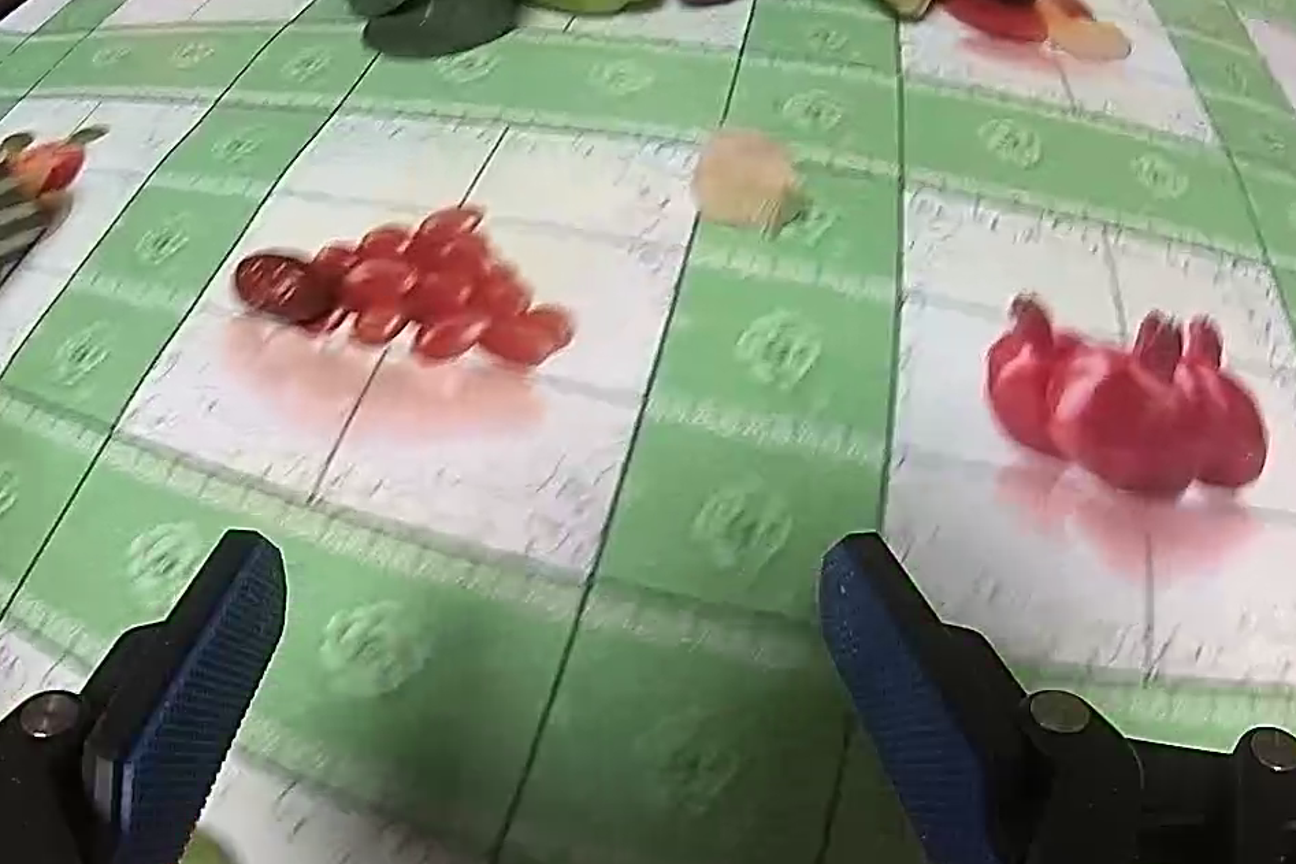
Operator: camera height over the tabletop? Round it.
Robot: roughly 16 cm
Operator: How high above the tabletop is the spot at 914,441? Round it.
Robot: roughly 0 cm
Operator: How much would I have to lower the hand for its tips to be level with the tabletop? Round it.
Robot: roughly 4 cm
